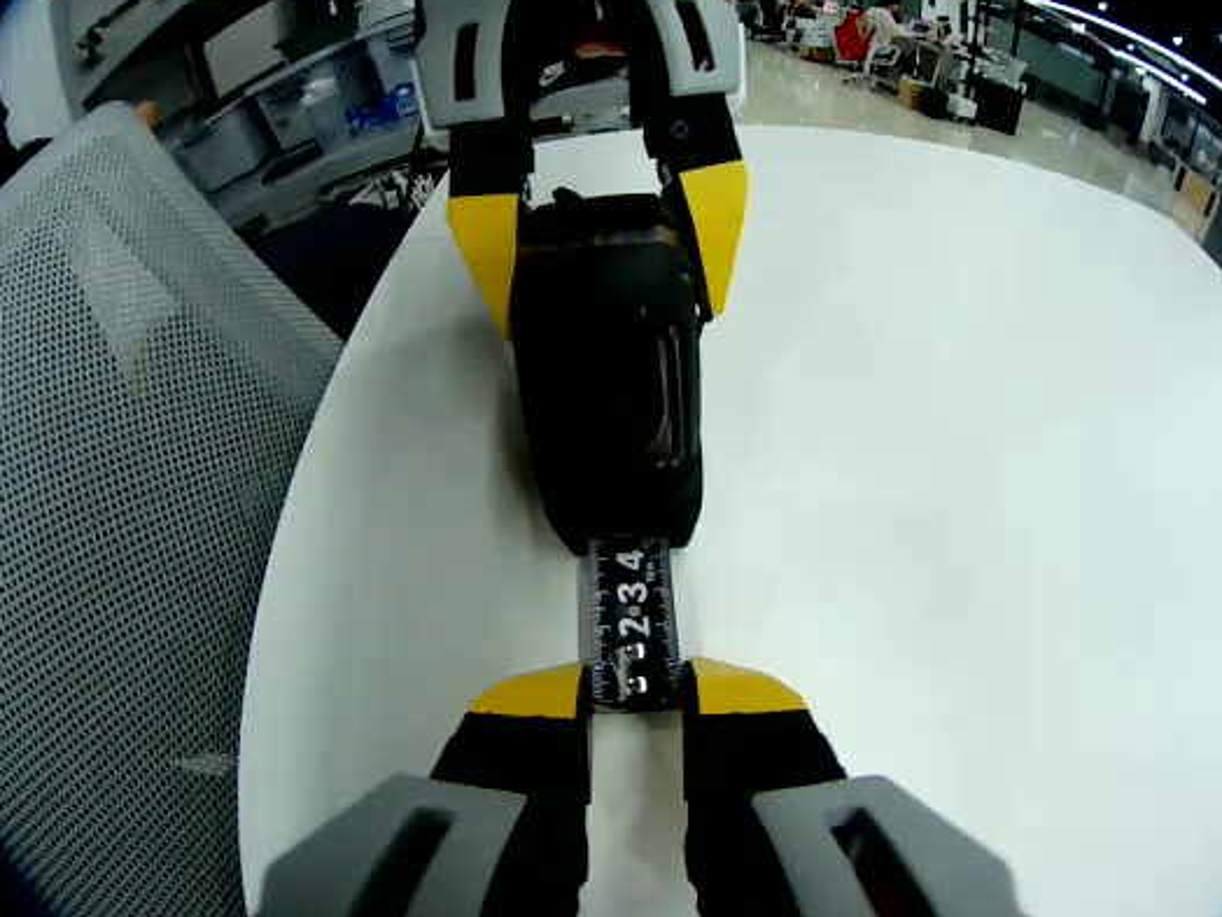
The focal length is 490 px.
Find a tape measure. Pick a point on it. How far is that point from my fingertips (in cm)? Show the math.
Where the fingertips would meet: pixel (654, 658), depth ~ 12.5 cm
Tape measure: pixel (628, 649), depth ~ 11.9 cm
Ahead = object depth - fingertip depth = 11.9 - 12.5 = -0.6 cm
Right of the fingertips ~ -0.7 cm
Down from the fingertips ~ -0.5 cm
Distance = sqrt(ahead**2 + right**2 + down**2) = sqrt((-0.6)**2 + (-0.7)**2 + (-0.5)**2) = 1.0 cm
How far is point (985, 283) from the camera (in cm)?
23.6
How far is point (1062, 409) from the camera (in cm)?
17.3
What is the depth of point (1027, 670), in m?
0.108
